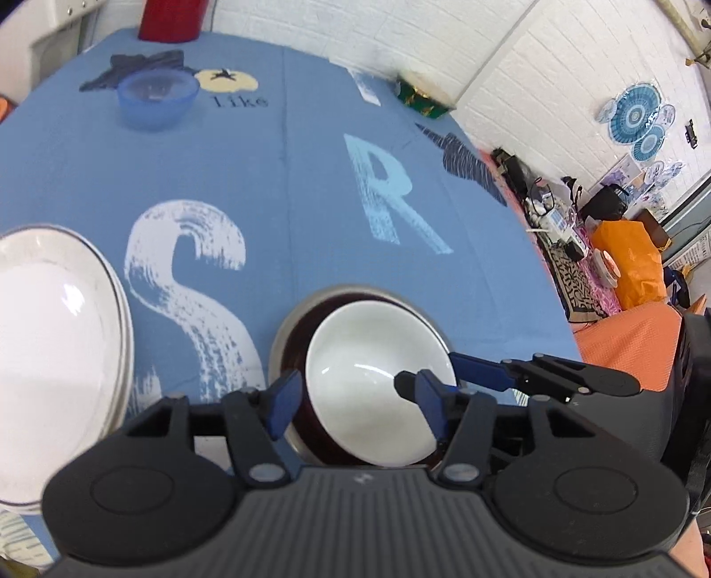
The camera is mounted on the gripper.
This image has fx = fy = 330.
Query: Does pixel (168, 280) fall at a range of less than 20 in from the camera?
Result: Yes.
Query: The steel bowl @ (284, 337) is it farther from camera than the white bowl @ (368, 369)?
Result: No.
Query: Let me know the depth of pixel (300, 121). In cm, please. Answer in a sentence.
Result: The camera is separated from pixel (300, 121) by 41.6 cm.
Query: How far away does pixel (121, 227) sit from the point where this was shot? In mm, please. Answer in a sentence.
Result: From the viewpoint of this photo, pixel (121, 227) is 217 mm away.
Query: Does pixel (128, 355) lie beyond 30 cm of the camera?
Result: No.
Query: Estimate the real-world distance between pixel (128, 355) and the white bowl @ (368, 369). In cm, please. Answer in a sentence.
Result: Taking depth into account, pixel (128, 355) and the white bowl @ (368, 369) are 16.1 cm apart.
